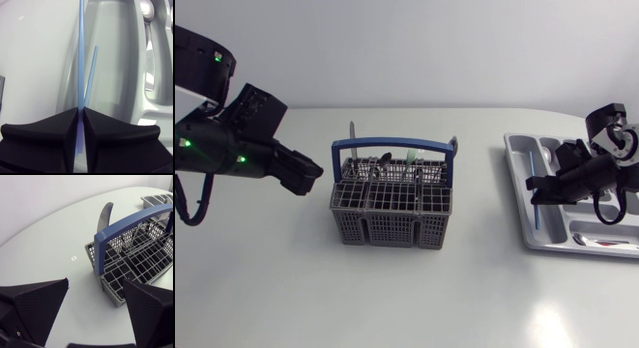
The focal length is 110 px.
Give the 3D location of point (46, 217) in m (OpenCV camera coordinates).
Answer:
(-0.242, -0.247, 0.573)

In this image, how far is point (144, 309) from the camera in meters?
0.05

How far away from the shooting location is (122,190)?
0.63 metres

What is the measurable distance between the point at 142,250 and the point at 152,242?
39 mm

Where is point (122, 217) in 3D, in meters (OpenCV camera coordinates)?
(0.166, -0.205, 0.458)

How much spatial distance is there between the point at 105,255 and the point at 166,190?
1.38 meters

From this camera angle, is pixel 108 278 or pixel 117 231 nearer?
pixel 117 231

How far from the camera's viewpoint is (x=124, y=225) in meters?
0.13

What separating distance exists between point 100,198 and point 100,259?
0.57 m

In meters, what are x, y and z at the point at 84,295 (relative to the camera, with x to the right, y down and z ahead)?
(-0.008, 0.101, 0.309)

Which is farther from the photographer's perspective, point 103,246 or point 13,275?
point 13,275

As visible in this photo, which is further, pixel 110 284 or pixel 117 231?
pixel 110 284

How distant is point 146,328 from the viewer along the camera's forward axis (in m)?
0.05

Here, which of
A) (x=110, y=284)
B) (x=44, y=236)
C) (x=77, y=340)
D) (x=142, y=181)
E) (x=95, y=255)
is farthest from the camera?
(x=142, y=181)

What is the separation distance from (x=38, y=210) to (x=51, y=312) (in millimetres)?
622

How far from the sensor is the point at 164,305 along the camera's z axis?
0.03 m

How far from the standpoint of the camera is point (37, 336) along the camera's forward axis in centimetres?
5.7

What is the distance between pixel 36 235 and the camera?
503mm

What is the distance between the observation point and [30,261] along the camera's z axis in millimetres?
418

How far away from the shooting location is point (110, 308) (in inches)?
10.84

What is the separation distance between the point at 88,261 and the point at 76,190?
47.0 cm

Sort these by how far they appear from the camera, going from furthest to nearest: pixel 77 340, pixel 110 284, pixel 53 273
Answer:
1. pixel 53 273
2. pixel 77 340
3. pixel 110 284

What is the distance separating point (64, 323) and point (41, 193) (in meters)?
0.60
